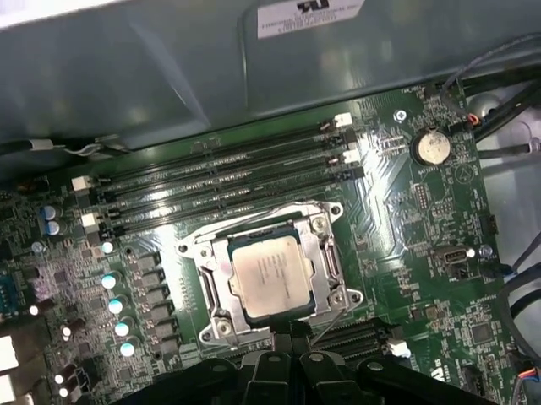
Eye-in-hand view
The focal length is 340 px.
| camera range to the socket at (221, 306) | 19.9 centimetres |
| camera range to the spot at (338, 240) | 20.6 centimetres |
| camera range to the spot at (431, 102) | 20.6 centimetres |
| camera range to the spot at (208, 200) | 20.0 centimetres |
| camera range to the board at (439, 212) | 20.9 centimetres |
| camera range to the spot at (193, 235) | 20.1 centimetres |
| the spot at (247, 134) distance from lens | 20.0 centimetres |
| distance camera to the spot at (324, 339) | 20.4 centimetres |
